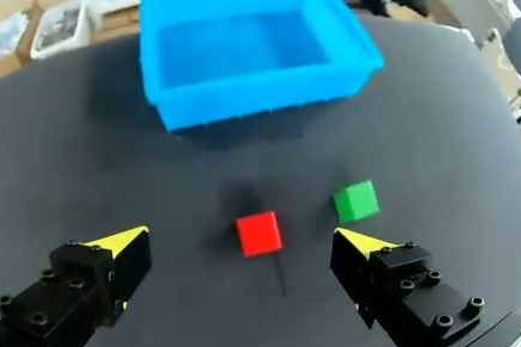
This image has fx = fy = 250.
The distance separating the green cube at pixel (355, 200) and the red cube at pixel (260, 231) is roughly 9 centimeters.
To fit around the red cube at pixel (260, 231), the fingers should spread 3 centimeters.
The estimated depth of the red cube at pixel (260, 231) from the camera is 19 centimeters.
